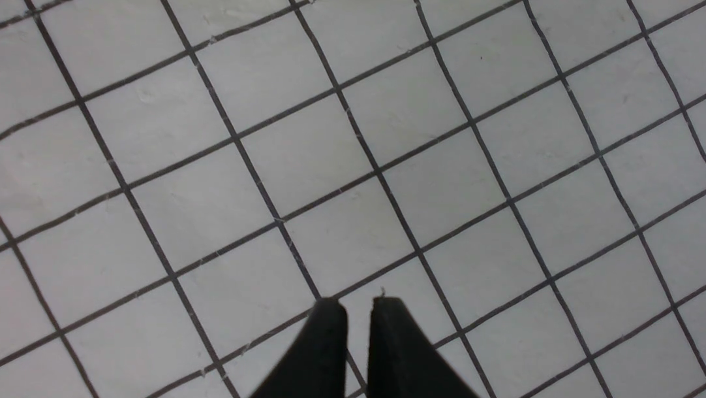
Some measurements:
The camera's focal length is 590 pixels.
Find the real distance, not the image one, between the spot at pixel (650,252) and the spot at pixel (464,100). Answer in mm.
113
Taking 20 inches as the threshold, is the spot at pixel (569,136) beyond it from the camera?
no
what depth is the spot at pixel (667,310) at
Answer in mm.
278
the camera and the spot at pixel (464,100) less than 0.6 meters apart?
yes
